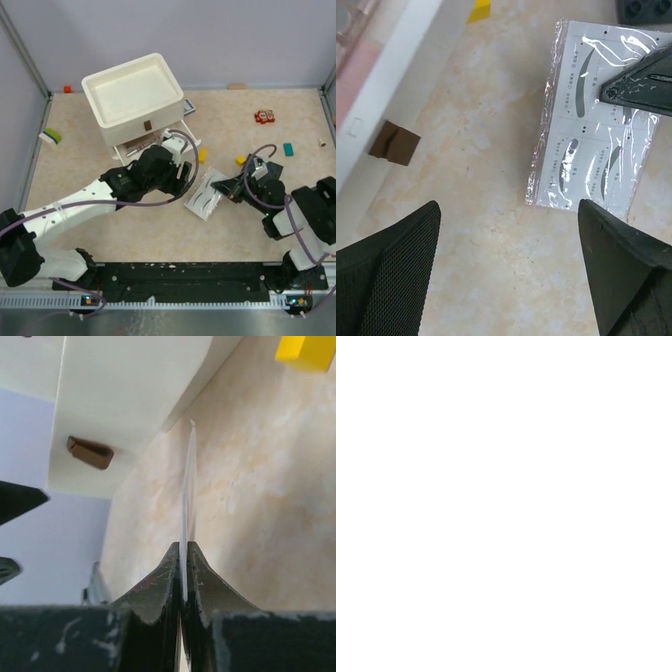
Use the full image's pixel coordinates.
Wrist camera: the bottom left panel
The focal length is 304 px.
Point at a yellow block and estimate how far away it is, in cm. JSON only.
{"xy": [309, 350], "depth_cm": 17.8}
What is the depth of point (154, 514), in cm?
44.2
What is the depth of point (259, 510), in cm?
22.7
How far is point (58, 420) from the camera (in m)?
0.220
